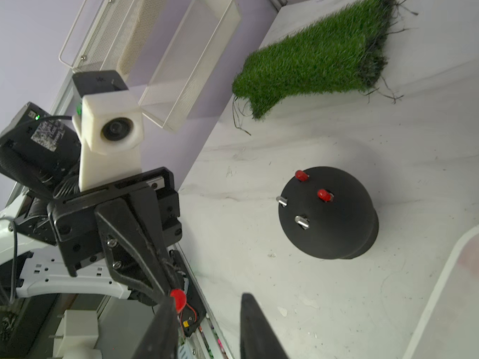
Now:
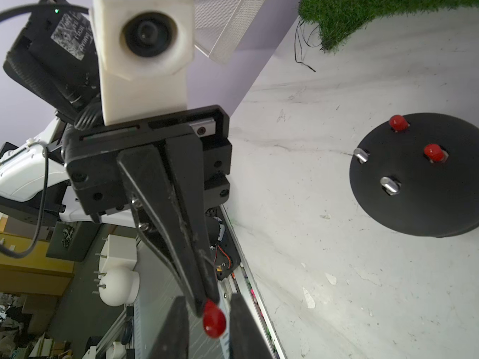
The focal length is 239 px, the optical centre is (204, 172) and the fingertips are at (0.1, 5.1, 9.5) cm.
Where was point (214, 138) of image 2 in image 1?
[165, 190]
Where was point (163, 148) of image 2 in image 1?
[128, 199]
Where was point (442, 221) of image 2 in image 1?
[342, 244]
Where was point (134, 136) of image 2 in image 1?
[105, 194]
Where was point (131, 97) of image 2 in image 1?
[103, 167]
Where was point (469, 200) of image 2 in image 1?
[354, 227]
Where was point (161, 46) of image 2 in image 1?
[124, 134]
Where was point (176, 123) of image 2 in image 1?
[135, 182]
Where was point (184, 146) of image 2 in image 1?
[144, 195]
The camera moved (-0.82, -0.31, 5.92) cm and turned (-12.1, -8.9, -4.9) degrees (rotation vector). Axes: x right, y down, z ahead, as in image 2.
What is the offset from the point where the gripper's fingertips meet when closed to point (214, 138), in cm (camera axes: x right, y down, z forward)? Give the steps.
In image 1: (165, 190)
Lens distortion: small
Corrected for the turn = (165, 190) rotated by (12.1, 8.9, 4.9) degrees = (203, 138)
Disparity in x = 203 - 214 = -11 px
Pixels from centre = 203 - 204 = -1 px
Depth = (focal length · move right - pixels from centre · move ahead) / disparity = (239 · (-0.82) - (-1) · 5.92) / (-11) = (-195.98 - (-5.92)) / (-11) = -190.06 / (-11) = 17.3 cm
Right of the camera ≈ 0.7 cm
Down from the camera ≈ -2.2 cm
Offset = (right, down, depth) - fingertips = (0.7, -2.2, 17.3) - (0.1, 5.1, 9.5) = (0.6, -7.3, 7.8) cm
Is that point where the fingertips would close? no
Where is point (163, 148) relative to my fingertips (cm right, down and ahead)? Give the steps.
In image 1: (128, 199)
Lens distortion: small
Corrected for the turn = (128, 199) rotated by (12.1, 8.9, 4.9) degrees = (167, 143)
Disparity in y = 143 - 148 = -5 px, too small to triangulate
Depth ≈ 13.7 cm
Right of the camera ≈ -2.4 cm
Down from the camera ≈ -1.2 cm
Offset = (right, down, depth) - fingertips = (-2.4, -1.2, 13.7) - (0.1, 5.1, 9.5) = (-2.5, -6.3, 4.2) cm
Is that point where the fingertips would close? no
